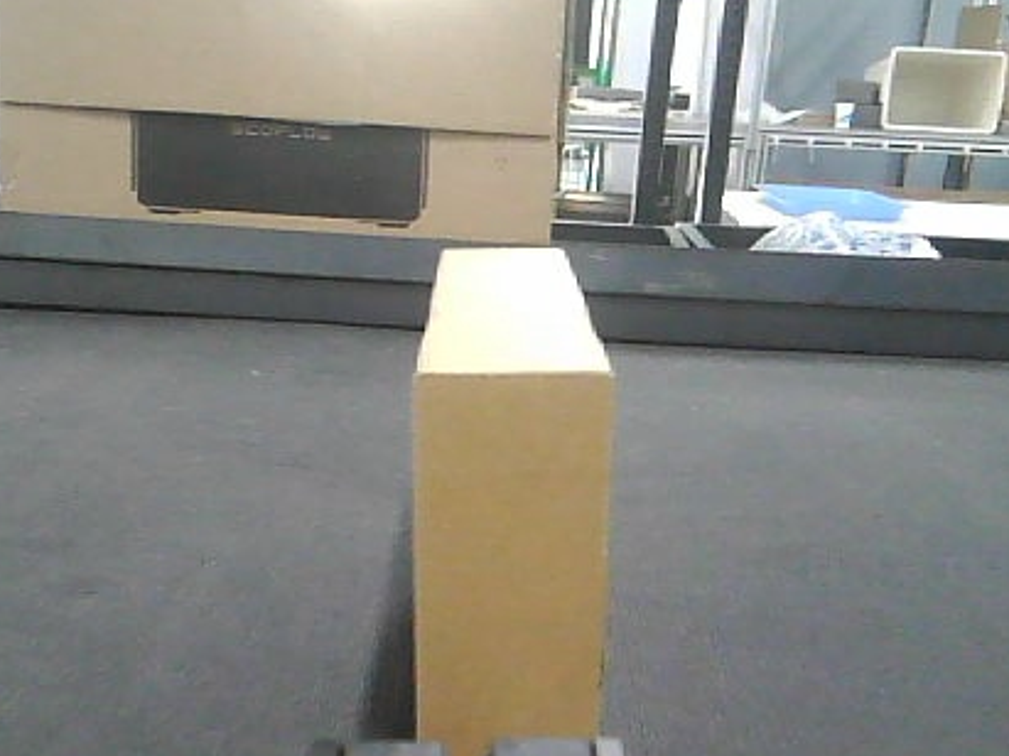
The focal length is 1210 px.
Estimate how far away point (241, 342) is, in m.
0.957
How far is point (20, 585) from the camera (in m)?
0.526
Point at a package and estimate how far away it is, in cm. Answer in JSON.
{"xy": [514, 516], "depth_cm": 30.7}
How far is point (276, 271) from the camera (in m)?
1.007
